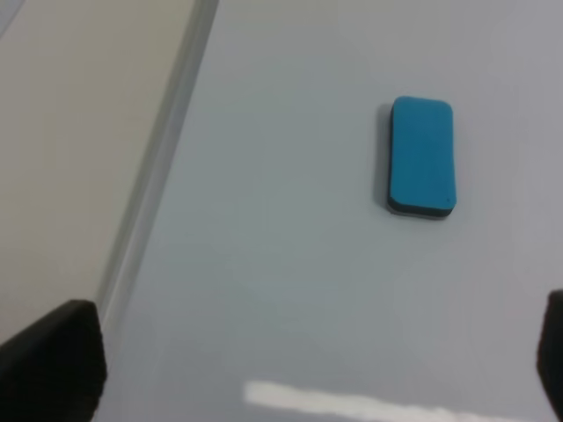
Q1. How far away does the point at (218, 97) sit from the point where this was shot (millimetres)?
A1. around 460 millimeters

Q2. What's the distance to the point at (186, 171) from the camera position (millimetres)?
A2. around 415 millimeters

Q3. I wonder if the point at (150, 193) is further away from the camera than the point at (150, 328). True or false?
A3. true

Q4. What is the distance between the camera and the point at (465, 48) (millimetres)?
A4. around 511 millimeters

